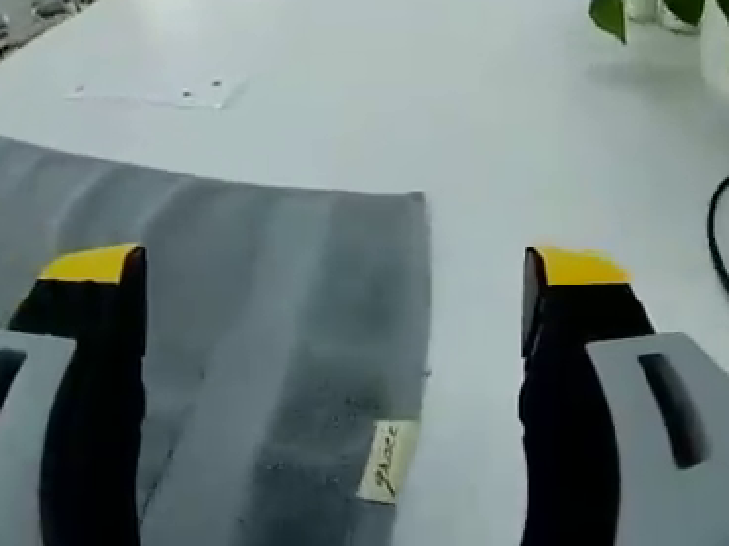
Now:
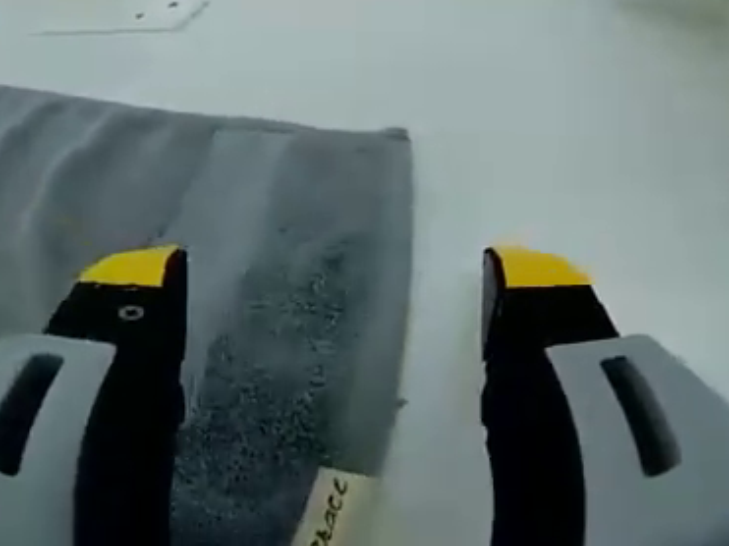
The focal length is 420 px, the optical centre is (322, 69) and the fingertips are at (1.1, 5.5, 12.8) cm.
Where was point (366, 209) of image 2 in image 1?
[392, 258]
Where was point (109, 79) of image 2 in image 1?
[165, 150]
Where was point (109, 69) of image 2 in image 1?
[163, 141]
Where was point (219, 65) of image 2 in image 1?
[264, 141]
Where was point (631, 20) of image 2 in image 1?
[605, 84]
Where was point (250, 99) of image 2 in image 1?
[294, 170]
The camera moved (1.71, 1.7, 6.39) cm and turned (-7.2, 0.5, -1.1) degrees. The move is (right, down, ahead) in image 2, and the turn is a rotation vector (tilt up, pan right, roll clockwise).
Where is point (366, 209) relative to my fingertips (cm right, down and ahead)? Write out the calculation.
Same point in image 1: (392, 258)
Lens distortion: too large to triangulate
Depth by eye ≈ 16.3 cm
Right of the camera ≈ 1.8 cm
Down from the camera ≈ 5.7 cm
From the fingertips = (right, down, depth) − fingertips = (1.8, 5.7, 16.3) − (1.1, 5.5, 12.8) = (0.7, 0.2, 3.5) cm
Between the fingers? no
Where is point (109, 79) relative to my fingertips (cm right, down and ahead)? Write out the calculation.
Same point in image 1: (165, 150)
Lens distortion: too large to triangulate
Depth by eye ≈ 28.4 cm
Right of the camera ≈ -15.9 cm
Down from the camera ≈ 0.8 cm
From the fingertips = (right, down, depth) − fingertips = (-15.9, 0.8, 28.4) − (1.1, 5.5, 12.8) = (-17.0, -4.7, 15.6) cm
Between the fingers? no
